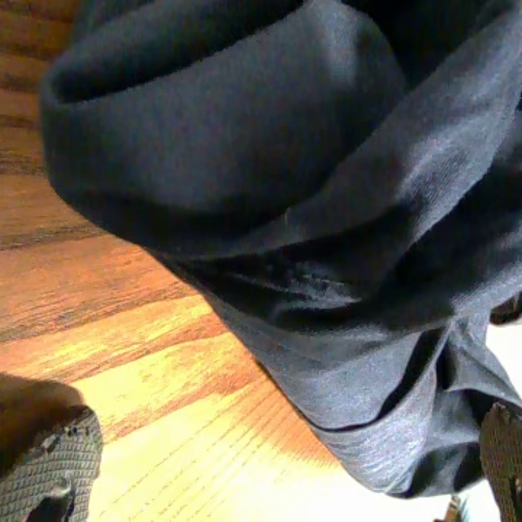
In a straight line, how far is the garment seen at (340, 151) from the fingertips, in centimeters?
5.7 cm
